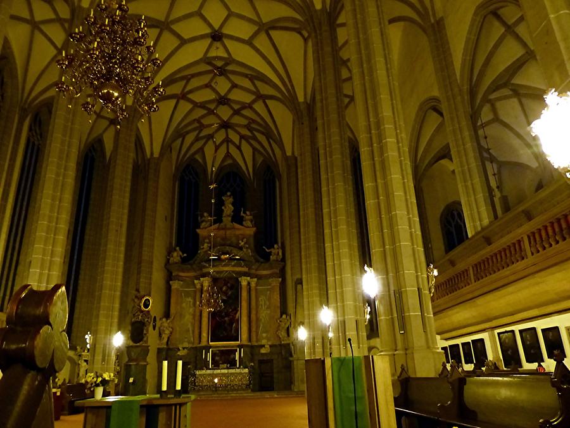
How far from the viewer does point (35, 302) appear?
1.78 m

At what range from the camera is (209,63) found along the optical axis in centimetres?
1900

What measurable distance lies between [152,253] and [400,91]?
12756 millimetres

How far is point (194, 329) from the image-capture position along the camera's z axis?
21.0m

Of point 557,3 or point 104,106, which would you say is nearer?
point 557,3

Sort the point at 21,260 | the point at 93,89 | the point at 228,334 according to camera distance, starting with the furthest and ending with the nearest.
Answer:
the point at 228,334
the point at 21,260
the point at 93,89

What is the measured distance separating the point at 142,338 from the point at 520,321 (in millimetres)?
11875

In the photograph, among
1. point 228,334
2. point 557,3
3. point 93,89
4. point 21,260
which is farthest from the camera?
point 228,334

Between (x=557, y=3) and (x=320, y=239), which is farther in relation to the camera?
(x=320, y=239)

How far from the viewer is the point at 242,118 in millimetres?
22781

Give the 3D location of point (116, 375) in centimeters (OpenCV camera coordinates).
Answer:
(-557, 535, 1423)

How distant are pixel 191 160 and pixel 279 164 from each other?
17.0 feet

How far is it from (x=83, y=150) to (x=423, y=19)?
575 inches

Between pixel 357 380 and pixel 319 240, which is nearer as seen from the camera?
pixel 357 380

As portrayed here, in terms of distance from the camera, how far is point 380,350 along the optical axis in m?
7.04

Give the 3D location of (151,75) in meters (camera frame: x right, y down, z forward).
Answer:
(-2.44, -2.53, 7.82)

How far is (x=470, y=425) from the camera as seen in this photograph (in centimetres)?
374

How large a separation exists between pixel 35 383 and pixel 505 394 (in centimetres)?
362

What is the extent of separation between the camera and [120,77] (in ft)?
22.7

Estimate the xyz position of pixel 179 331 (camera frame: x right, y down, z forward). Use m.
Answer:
(-5.15, 5.75, 20.97)

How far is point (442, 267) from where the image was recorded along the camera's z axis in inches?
487

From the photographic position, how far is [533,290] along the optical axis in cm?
799

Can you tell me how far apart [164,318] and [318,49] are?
14.4 m
